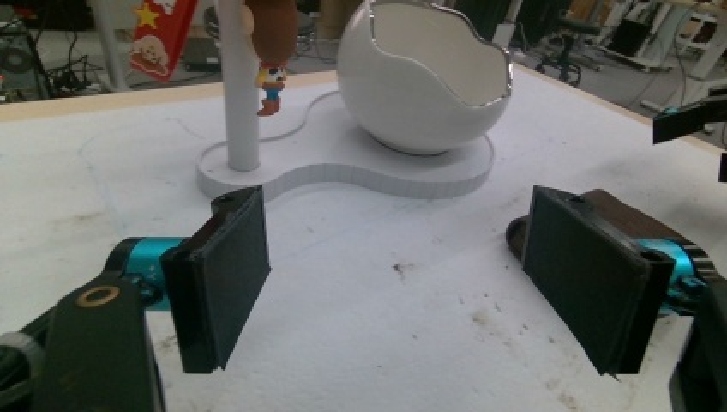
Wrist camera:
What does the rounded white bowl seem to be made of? Glazed ceramic or glossy plastic
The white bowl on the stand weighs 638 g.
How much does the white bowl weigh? The white bowl weighs 638 g.
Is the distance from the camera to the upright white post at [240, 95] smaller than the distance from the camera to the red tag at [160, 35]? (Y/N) N
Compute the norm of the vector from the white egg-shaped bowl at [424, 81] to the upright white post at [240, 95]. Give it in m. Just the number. 0.112
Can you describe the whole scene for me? An open gripper with black jaws and teal parts is over a white, slightly marked tabletop. Ahead of it is a white stand with a curved base, a post with a small figure and a red item hanging near it, and a rounded bowl with a wavy, shiny rim. Behind the table is a cluttered room with cables, equipment and a wheeled chair base.
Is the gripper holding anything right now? No, the gripper's jaws are open with nothing between them.
